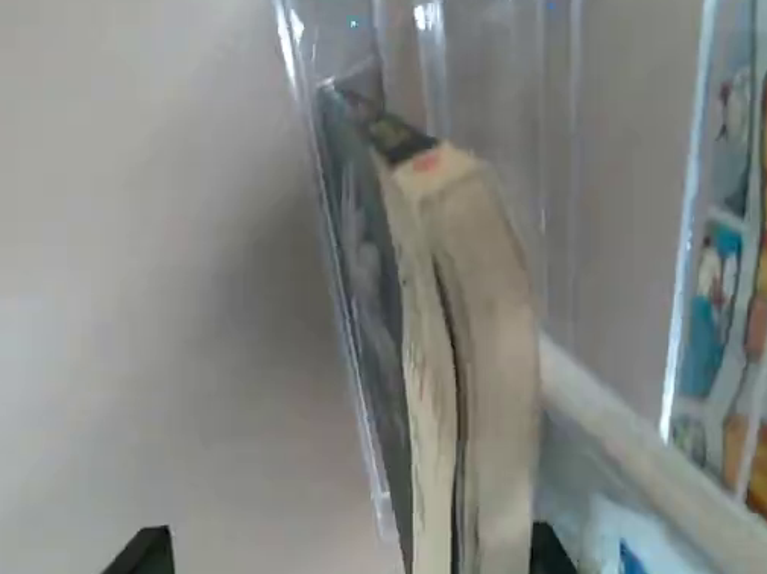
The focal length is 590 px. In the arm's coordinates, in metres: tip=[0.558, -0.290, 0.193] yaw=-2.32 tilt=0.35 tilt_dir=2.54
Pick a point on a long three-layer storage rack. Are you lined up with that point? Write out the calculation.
Long three-layer storage rack: pixel (612, 409)
Going straight down, the gripper lands at: (351, 291)
Gap right in the image ≈ 0.077 m
Gap up in the image ≈ 0.017 m (measured parallel to the ground, though from here the point appears below the landing spot)
Image right, in the arm's axes = (cos(yaw), sin(yaw)) = (cos(-2.32), sin(-2.32)) = (-0.681, -0.732)
Image up, in the arm's axes = (-sin(yaw), cos(yaw)) = (0.732, -0.681)
Move = gap right × image right + gap up × image up = 0.077 × (-0.681, -0.732) + 0.017 × (0.732, -0.681) = (-0.040, -0.068) m
New position = tip + move = (0.558, -0.290) + (-0.040, -0.068) = (0.518, -0.358) m
Distance to move = √((-0.040)² + (-0.068)²) = 0.079 m
Lined up (within 0.02 m)? 0.079 ≥ 0.02, so no
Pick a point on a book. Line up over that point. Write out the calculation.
Book: pixel (468, 348)
Going straight down, the gripper lands at: (351, 291)
Gap right in the image ≈ 0.022 m
Gap up in the image ≈ 0.069 m (measured parallel to the ground, though from here the point appears below the landing spot)
Image right, in the arm's axes = (cos(yaw), sin(yaw)) = (cos(-2.32), sin(-2.32)) = (-0.681, -0.732)
Image up, in the arm's axes = (-sin(yaw), cos(yaw)) = (0.732, -0.681)
Move = gap right × image right + gap up × image up = 0.022 × (-0.681, -0.732) + 0.069 × (0.732, -0.681) = (0.036, -0.063) m
New position = tip + move = (0.558, -0.290) + (0.036, -0.063) = (0.594, -0.353) m
Distance to move = √(0.036² + (-0.063)²) = 0.073 m
Lined up before moving (within 0.02 m)? 0.073 ≥ 0.02, so no
